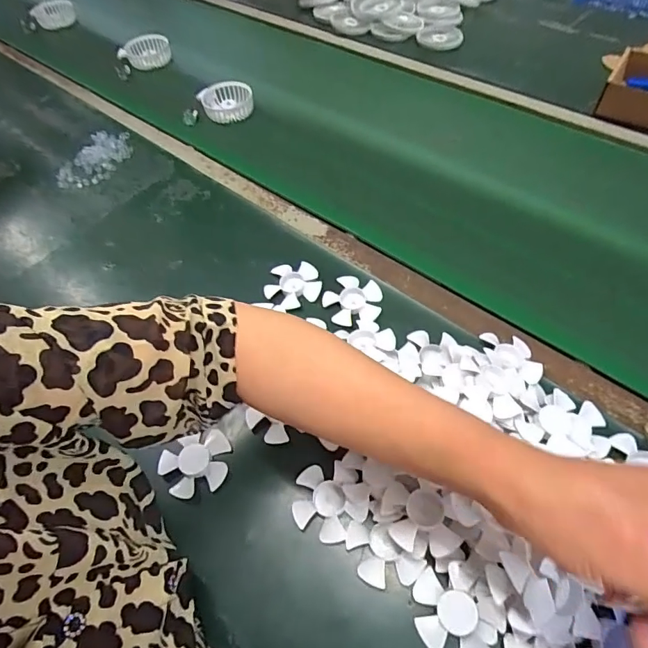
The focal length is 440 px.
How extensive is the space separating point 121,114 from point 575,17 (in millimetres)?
903

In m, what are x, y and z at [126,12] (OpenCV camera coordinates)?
(-0.469, -0.738, 1.043)

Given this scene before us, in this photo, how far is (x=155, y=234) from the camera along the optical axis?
63.0cm

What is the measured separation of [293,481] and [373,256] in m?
0.304

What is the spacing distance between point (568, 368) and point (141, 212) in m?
0.603

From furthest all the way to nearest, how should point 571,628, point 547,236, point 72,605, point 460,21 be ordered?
point 460,21
point 547,236
point 571,628
point 72,605

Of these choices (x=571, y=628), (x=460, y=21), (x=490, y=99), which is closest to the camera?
(x=571, y=628)

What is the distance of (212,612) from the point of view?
0.384 m

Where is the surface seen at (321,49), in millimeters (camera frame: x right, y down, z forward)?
(-5, -563, 901)

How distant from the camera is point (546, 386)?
463 mm

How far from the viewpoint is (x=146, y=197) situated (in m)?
0.667

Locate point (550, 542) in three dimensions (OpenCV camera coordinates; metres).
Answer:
(0.115, 0.111, 0.223)

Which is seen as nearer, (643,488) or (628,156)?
(643,488)

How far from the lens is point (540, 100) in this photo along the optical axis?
73.1cm

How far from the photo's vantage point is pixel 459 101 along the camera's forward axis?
2.509ft

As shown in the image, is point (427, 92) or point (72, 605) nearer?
point (72, 605)

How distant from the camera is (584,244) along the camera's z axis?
1.849ft

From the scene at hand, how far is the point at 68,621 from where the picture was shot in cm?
24.4

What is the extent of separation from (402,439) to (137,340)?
0.180m

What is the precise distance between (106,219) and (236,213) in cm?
19.6

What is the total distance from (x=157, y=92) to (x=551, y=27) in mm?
795

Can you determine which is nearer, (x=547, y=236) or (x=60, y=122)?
(x=547, y=236)

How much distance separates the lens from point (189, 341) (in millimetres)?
305
